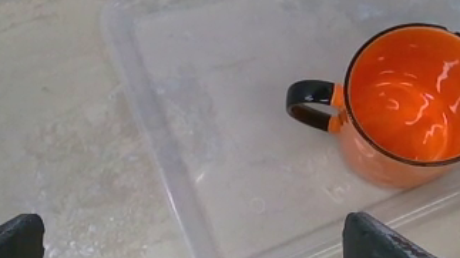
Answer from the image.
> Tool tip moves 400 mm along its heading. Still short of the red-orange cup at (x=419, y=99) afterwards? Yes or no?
No.
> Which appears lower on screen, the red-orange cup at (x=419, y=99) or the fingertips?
The fingertips.
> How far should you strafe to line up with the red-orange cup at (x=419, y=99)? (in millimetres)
Right 148 mm.
